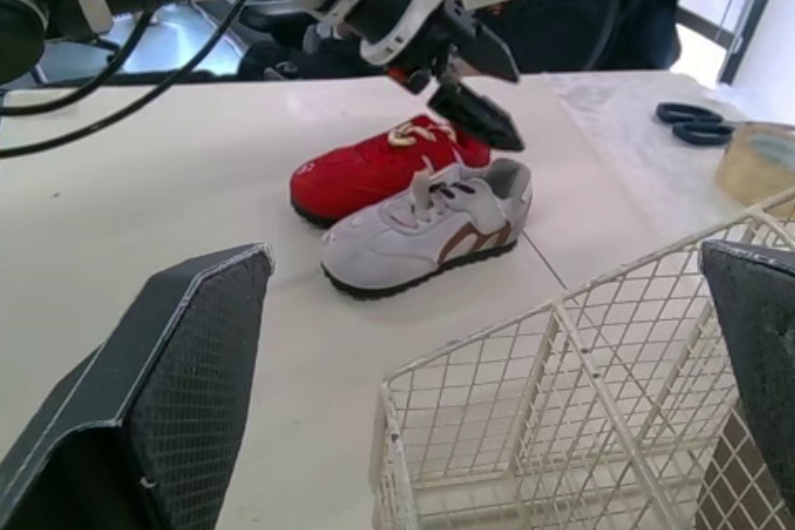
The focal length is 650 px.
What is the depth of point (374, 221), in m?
0.443
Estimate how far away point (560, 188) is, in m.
0.601
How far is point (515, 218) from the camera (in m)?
0.479
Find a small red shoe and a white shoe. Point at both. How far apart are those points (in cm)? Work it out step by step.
Small red shoe: pixel (346, 180), depth ≈ 48.1 cm
White shoe: pixel (457, 218), depth ≈ 44.1 cm
Difference in the image plane ≈ 8.7 cm
Depth difference = 48.1 - 44.1 = 4.0 cm
Straight-line distance = √(difference in the image plane² + depth difference²) = √(8.7² + 4.0²) = 9.6 cm
